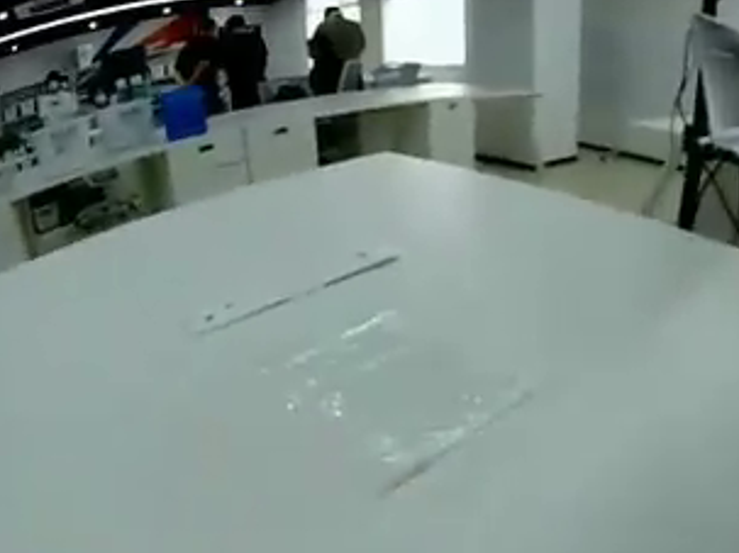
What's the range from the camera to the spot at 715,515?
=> 0.269 meters
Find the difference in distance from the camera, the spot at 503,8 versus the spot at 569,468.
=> 3.735 meters
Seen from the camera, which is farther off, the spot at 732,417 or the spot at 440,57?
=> the spot at 440,57
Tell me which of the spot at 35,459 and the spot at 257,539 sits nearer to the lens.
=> the spot at 257,539
